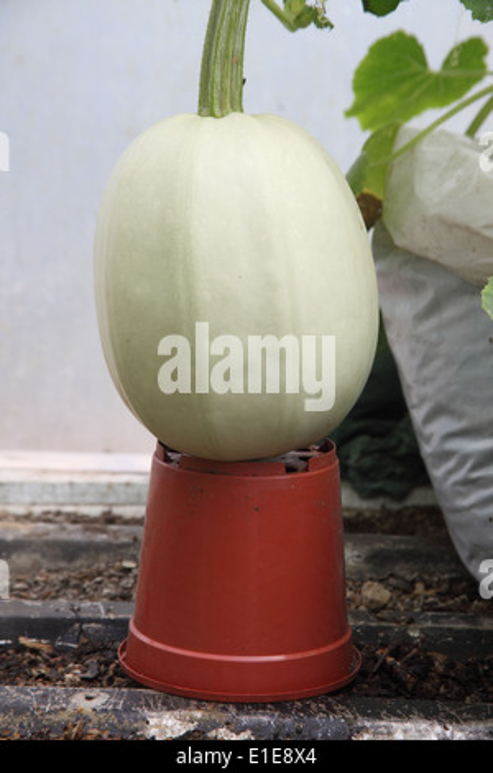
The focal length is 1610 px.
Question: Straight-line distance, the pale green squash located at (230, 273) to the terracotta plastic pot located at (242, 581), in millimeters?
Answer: 201 mm

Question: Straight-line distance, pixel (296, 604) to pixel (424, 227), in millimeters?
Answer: 312 mm

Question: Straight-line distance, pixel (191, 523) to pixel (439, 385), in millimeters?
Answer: 279 mm

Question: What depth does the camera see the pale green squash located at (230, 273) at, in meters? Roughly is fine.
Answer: 0.98 m

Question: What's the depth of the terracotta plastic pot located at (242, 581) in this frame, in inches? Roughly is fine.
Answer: 41 in

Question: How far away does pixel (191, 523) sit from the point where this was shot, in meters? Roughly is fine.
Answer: 1.04 m

